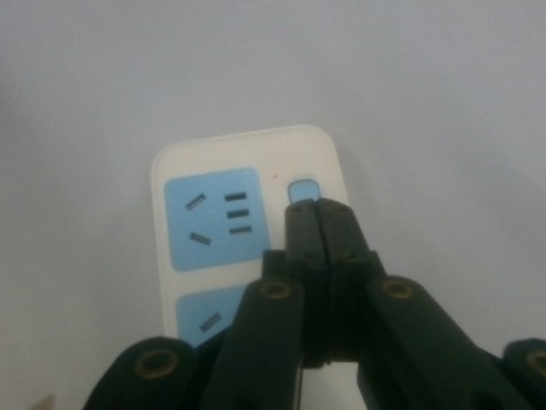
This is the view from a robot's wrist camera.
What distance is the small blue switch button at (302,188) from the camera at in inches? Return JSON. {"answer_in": 5.4}
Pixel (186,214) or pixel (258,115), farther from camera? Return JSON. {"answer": "pixel (258,115)"}
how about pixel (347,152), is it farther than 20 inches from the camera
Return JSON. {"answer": false}
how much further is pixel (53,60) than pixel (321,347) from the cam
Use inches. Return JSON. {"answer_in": 3.9}
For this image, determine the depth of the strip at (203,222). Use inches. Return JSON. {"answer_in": 5.2}
